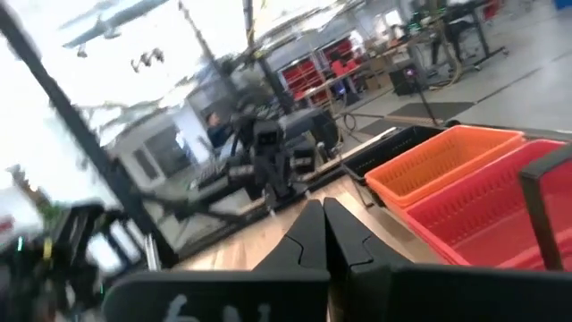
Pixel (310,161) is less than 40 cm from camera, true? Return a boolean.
False
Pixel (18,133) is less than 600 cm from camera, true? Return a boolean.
True
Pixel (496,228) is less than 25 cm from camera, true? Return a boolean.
False
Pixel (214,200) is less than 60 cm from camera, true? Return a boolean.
False
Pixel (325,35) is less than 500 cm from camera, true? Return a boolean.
True
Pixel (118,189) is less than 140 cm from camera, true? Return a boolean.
True
